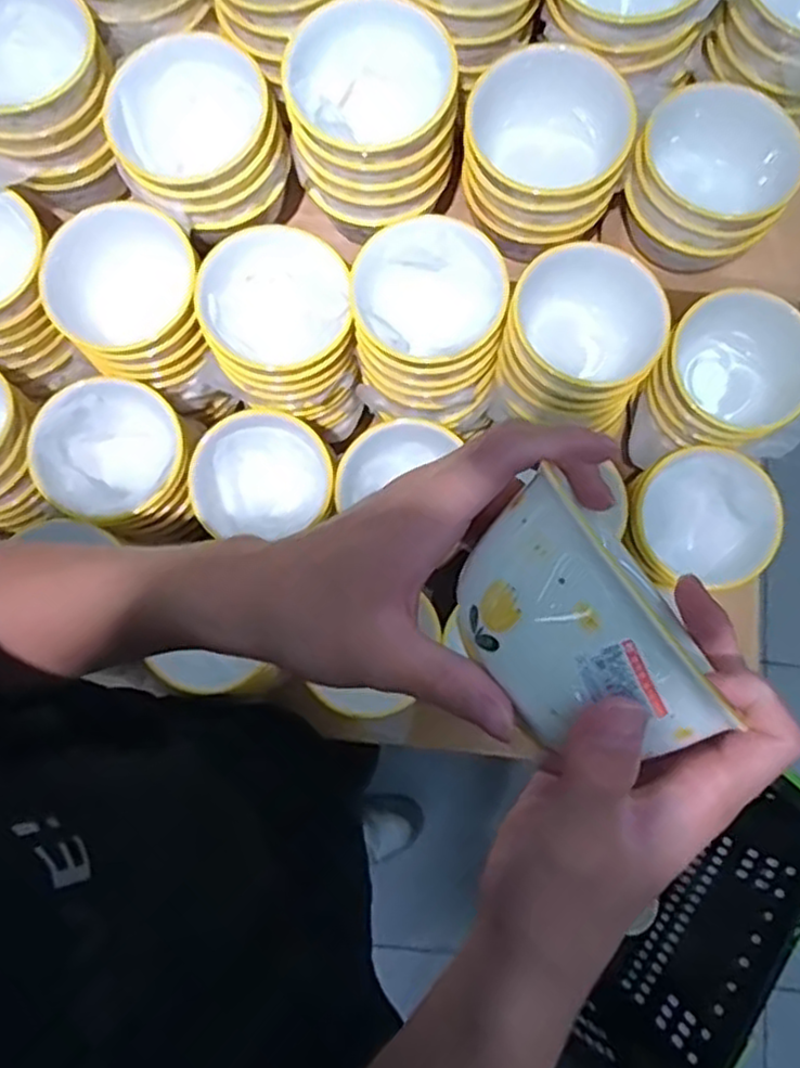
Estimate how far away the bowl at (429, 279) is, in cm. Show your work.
Endpoints: (352, 288), (509, 288)
True size: about 12.2 cm
Size in the image = 509 - 352 = 157 px
Focal length: about 770 px
Depth = focal length * true size / size in the image = 770 * 12.2 / 157 = 59.8 cm
